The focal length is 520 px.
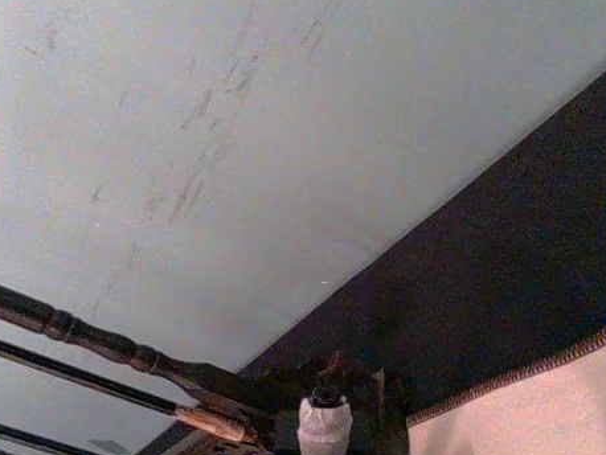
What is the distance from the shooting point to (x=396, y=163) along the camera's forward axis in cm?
37.0

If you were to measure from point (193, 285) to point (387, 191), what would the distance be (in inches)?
8.51

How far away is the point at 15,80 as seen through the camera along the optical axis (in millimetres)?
345

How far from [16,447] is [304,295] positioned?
768 millimetres

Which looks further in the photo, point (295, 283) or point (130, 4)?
point (295, 283)

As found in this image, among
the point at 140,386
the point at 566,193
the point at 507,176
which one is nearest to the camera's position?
the point at 566,193

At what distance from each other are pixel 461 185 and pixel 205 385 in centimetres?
23.5

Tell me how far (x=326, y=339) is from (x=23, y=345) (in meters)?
0.407

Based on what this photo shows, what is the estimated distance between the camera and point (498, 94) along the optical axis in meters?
0.324

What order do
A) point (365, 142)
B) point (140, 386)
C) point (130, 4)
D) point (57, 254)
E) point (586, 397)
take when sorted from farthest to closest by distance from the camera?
point (140, 386) > point (57, 254) > point (365, 142) > point (130, 4) > point (586, 397)

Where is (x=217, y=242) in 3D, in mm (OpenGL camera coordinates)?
(-73, -14, -449)

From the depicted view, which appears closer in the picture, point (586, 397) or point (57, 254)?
point (586, 397)

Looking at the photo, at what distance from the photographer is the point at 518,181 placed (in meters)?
0.320

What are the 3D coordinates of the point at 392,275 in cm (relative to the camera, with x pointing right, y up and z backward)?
(6.9, -3.8, -40.1)

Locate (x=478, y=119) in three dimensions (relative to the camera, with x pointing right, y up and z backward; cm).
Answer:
(11.2, 6.9, -33.8)

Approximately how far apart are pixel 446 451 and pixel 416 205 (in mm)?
187

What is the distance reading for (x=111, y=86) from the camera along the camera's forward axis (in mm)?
343

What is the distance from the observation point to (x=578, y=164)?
11.13 inches

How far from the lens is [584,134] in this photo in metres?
0.289

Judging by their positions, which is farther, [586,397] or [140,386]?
[140,386]

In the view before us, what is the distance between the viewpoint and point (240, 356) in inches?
23.45

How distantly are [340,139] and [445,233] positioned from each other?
0.097 metres

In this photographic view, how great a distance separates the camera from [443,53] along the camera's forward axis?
12.12 inches
